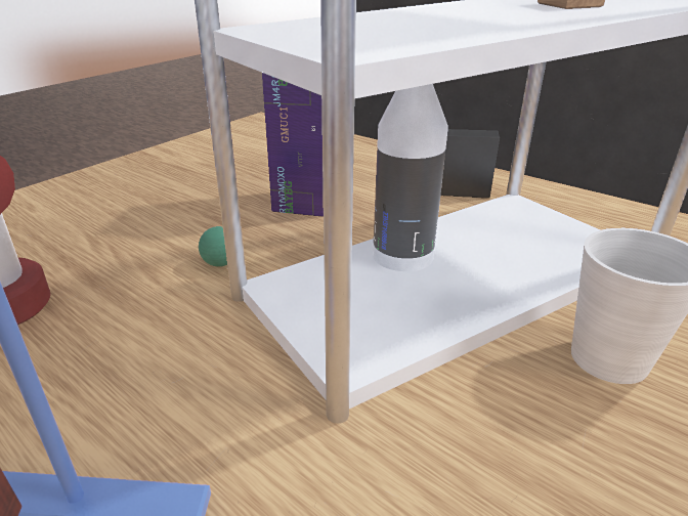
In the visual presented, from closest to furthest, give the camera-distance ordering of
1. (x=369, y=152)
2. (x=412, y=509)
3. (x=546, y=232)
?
(x=412, y=509)
(x=546, y=232)
(x=369, y=152)

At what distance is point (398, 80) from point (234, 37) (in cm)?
13.3

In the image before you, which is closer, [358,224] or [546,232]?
[546,232]

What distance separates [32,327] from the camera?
465mm

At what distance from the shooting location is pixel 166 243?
60.0 centimetres

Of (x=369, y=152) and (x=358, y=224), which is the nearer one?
(x=358, y=224)

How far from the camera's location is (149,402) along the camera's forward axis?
39.1 cm

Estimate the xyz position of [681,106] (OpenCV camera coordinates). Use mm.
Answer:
(498, -224, 830)

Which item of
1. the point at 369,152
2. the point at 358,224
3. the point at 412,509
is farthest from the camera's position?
the point at 369,152

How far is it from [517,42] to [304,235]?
346 millimetres

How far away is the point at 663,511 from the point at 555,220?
0.347 m

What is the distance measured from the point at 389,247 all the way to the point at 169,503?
298 millimetres

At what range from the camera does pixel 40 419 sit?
268 millimetres

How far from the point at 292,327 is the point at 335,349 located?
10.9 cm

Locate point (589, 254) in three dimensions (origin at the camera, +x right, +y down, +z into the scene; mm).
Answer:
(173, -3, 392)

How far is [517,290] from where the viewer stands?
0.497 m

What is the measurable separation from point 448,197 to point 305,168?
0.661 ft

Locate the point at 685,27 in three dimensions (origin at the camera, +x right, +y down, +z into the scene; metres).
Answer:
(0.249, -0.169, 0.410)

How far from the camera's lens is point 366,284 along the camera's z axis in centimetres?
50.3

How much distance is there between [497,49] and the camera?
0.315 metres

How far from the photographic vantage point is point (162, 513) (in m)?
0.302

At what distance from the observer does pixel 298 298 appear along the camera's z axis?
0.481 m
